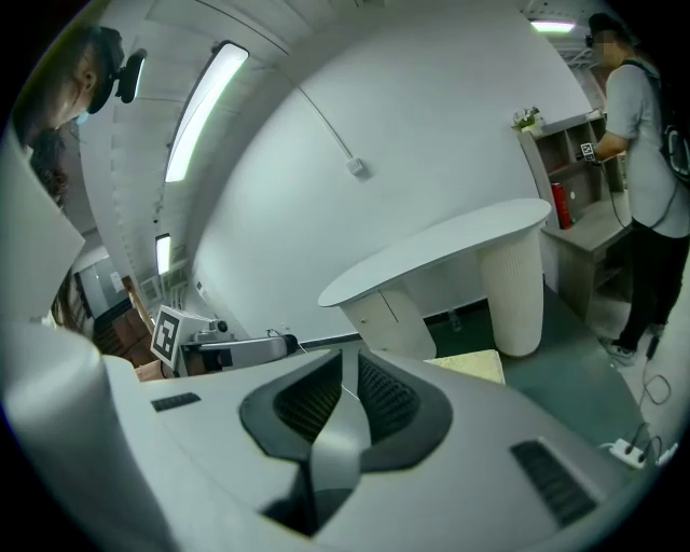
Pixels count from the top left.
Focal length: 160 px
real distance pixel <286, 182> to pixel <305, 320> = 57 inches
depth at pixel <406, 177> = 35 inches
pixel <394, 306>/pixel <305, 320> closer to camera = pixel <394, 306>
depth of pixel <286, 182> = 47 inches
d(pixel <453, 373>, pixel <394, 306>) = 29 inches
